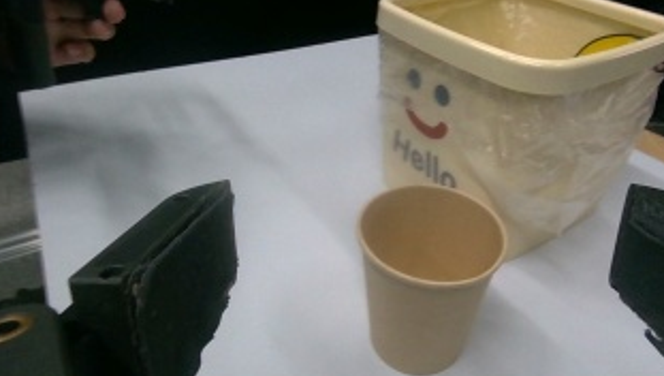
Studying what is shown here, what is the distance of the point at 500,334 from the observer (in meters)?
0.267

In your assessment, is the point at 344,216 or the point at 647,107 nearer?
the point at 647,107

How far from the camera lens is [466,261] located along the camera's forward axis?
0.256m

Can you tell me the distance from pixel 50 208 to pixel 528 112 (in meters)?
0.344

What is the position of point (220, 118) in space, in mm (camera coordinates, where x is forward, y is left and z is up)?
(486, 111, 71)

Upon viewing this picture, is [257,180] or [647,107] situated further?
[257,180]

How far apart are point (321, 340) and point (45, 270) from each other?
0.612 ft

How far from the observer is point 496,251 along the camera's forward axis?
0.221 meters

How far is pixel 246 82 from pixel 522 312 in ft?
1.336

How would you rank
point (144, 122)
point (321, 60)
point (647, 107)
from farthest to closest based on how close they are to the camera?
point (321, 60) > point (144, 122) > point (647, 107)

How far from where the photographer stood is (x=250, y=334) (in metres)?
0.272

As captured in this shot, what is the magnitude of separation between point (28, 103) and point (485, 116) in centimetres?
47.5

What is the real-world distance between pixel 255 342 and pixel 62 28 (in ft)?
0.958

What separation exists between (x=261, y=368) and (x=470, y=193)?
16.3 centimetres

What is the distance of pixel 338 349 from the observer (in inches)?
10.31

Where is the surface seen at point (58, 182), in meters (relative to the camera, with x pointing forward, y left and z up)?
(0.395, 0.218, 0.004)

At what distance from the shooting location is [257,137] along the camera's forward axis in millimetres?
454

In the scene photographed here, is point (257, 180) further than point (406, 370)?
Yes

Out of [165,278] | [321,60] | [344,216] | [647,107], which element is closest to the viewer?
[165,278]

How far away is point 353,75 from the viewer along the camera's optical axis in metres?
0.577

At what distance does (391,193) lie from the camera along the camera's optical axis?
246 millimetres

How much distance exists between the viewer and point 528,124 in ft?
0.792

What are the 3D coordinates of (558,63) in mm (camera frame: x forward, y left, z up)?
(226, -116, 64)
